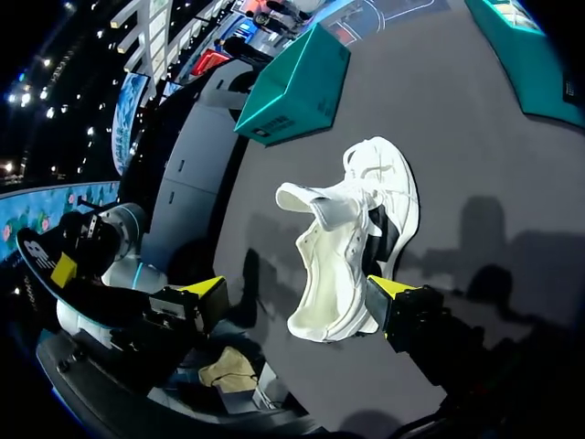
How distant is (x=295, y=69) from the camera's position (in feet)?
1.115

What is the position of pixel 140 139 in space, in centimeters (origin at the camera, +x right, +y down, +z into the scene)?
(-201.6, -92.0, 177.1)

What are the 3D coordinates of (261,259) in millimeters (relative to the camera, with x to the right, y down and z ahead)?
(-98, 136, 529)

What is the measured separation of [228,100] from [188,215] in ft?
6.428

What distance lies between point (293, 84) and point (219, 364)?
2.027 metres

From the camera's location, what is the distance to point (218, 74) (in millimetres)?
2142

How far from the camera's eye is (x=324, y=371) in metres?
0.260

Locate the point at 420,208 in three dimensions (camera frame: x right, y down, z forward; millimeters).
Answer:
(168, -4, 226)

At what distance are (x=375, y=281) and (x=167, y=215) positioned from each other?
102.12 inches

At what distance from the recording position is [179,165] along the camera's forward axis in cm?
208.7

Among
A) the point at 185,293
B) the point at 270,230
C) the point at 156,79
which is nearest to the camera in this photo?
the point at 185,293

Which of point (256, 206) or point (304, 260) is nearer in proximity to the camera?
point (304, 260)

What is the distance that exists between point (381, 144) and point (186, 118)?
264.5 cm

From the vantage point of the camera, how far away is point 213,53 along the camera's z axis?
4469 millimetres

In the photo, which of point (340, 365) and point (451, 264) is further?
point (340, 365)

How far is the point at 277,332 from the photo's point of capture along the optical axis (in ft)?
1.291

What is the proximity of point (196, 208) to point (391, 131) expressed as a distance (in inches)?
97.50

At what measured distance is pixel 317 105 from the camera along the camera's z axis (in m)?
0.390

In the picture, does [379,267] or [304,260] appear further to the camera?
[304,260]

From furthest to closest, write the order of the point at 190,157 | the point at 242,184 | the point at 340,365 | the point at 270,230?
the point at 190,157 → the point at 242,184 → the point at 270,230 → the point at 340,365

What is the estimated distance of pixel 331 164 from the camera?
0.394 meters

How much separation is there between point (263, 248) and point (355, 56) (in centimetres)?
61.9

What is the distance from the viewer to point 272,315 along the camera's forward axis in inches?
16.70
